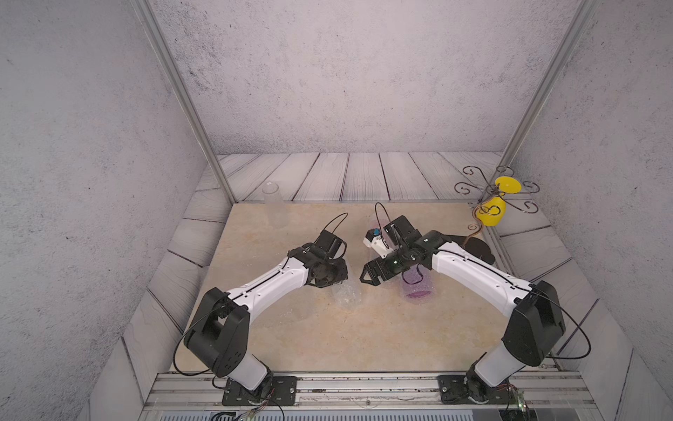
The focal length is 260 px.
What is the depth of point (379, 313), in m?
0.90
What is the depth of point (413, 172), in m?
1.16
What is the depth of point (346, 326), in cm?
86.9
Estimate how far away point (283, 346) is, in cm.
83.0
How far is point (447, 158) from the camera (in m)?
1.10
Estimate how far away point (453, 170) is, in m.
1.14
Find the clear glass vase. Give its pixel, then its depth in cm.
(273, 200), 102.4 cm
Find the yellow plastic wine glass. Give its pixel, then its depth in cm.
(490, 213), 74.7 cm
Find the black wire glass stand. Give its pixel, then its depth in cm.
(492, 197), 83.3 cm
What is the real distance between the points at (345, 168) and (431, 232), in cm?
60.7
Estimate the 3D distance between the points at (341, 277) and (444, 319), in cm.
39.5
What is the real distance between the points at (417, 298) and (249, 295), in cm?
62.0
